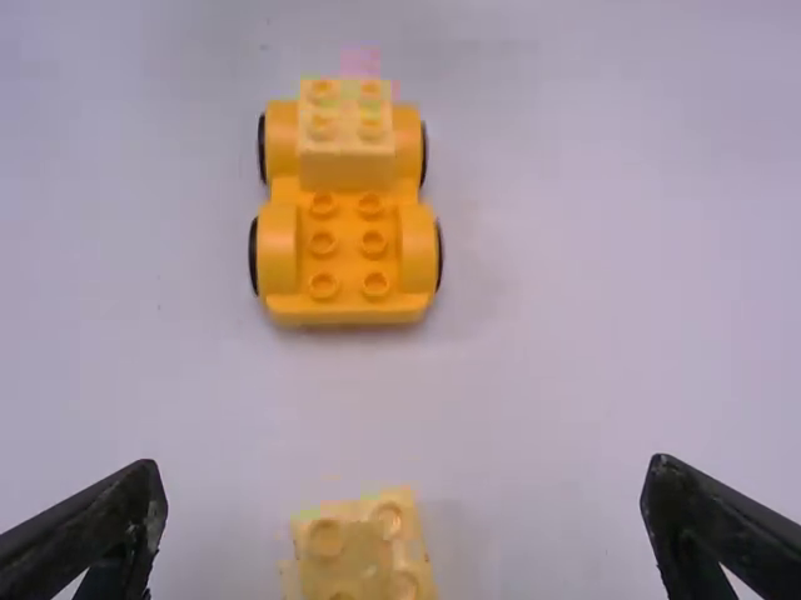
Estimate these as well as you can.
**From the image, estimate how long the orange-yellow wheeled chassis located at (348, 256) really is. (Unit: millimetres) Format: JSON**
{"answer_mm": 85}

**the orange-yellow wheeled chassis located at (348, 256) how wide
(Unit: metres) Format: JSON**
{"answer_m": 0.052}

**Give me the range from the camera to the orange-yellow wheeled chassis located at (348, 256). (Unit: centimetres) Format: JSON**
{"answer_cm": 15.9}

